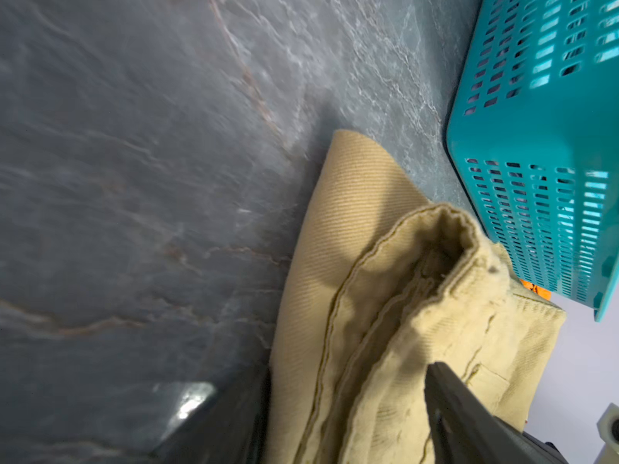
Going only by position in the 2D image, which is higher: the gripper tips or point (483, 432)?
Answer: In the 2D image, the gripper tips appear higher than point (483, 432).
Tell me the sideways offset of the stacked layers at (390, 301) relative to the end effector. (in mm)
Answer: Something like 19 mm right.
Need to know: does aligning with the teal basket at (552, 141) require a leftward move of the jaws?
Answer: No.
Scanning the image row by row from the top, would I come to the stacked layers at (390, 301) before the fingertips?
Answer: Yes.
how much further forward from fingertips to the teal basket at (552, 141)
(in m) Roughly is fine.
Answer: Approximately 0.08 m.
